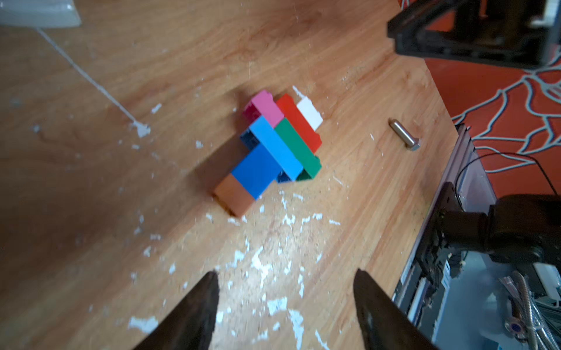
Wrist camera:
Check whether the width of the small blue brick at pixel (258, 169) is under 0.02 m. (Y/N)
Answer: N.
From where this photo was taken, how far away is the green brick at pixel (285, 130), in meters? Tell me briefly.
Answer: Maybe 0.195 m.
